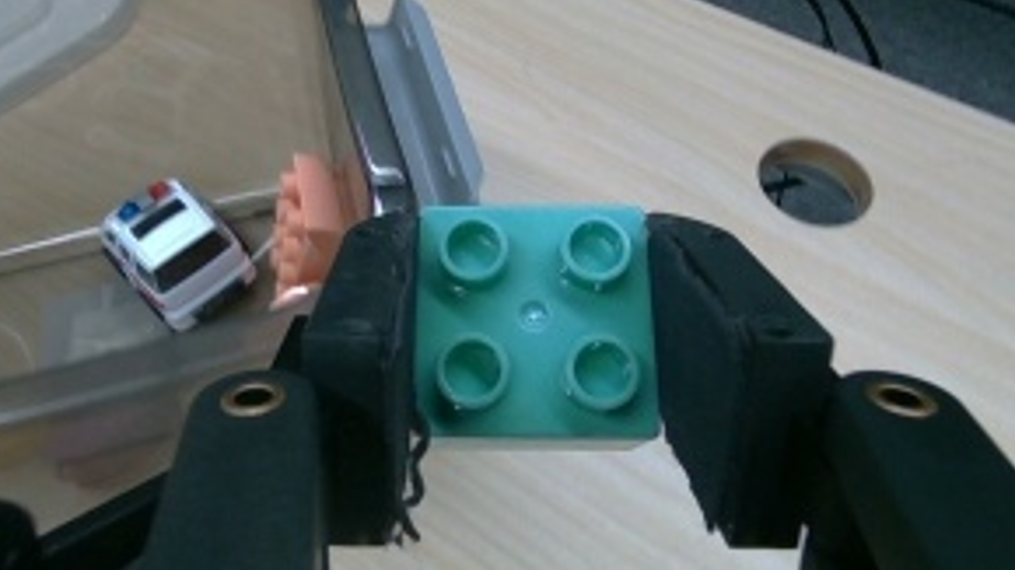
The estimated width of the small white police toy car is 0.050 metres.
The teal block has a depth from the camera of 0.096 metres.
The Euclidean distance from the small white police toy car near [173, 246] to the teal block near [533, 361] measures 0.212 metres.
